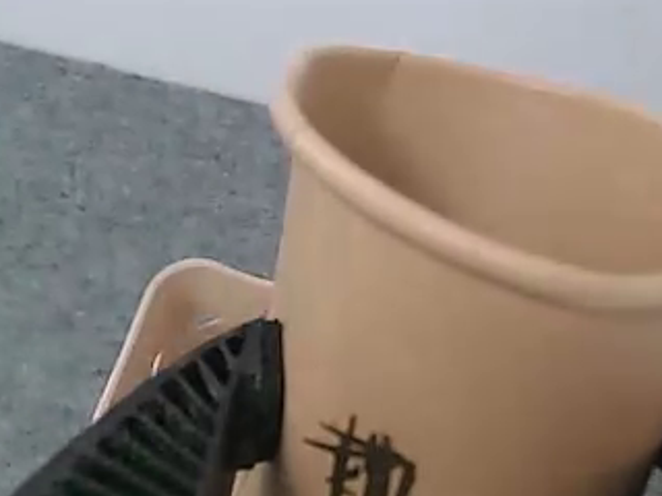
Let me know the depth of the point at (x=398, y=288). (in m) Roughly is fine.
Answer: The depth is 0.10 m.
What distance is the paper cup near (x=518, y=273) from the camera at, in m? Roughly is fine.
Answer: The paper cup near (x=518, y=273) sits about 0.09 m away.
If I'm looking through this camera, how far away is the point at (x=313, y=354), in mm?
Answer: Somewhere near 110 mm.
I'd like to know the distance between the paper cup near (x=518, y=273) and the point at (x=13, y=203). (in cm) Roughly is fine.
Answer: Best guess: 45 cm.
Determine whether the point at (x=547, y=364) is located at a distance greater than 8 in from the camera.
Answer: no
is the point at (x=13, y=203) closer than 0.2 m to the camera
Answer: no
